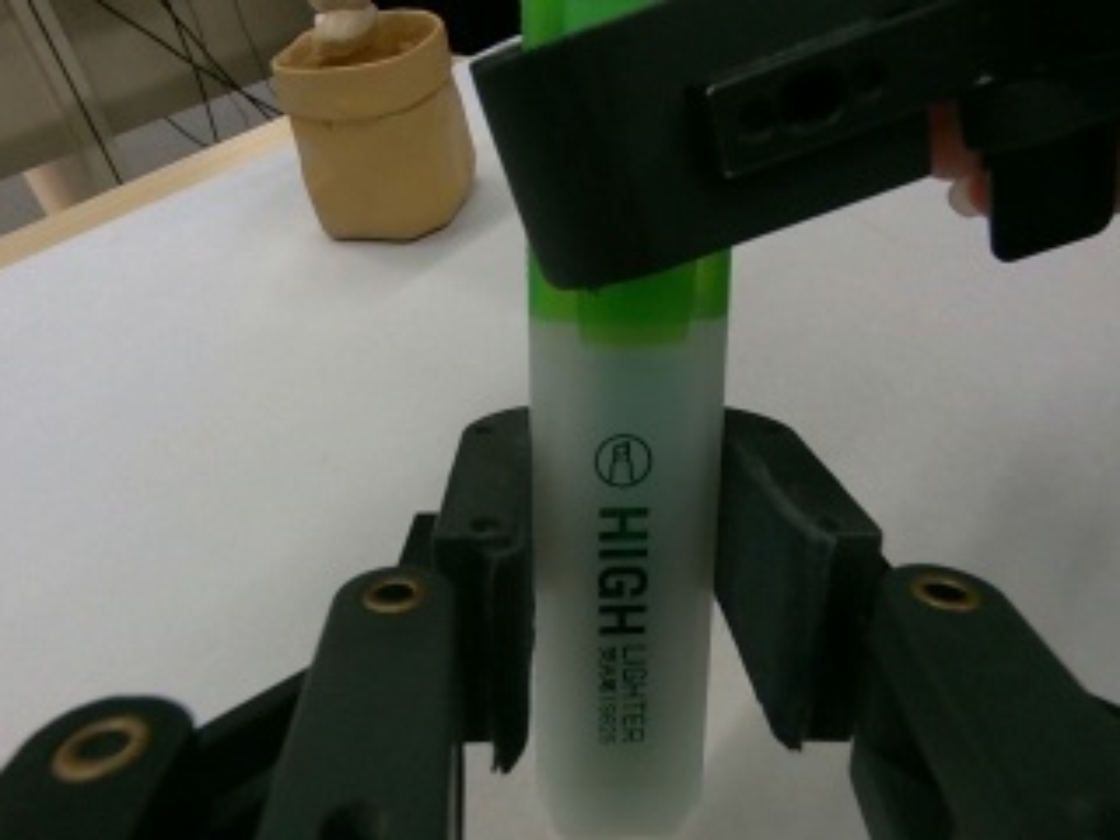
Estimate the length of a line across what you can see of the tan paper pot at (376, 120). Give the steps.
Actual size ≈ 6.9 cm
Opposite edges: (299, 152), (458, 109)
Size in the image = √((458 - 299)² + (152 - 109)²) = 165 px
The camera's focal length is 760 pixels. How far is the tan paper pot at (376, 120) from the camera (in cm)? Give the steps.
Distance = focal length × actual size / size in the image = 760 × 6.9 / 165 = 31.8 cm
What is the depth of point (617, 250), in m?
0.065
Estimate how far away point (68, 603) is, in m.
0.209
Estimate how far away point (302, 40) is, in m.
0.325
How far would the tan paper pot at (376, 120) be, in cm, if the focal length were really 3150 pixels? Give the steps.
Distance = focal length × actual size / size in the image = 3150 × 6.9 / 165 = 131.7 cm
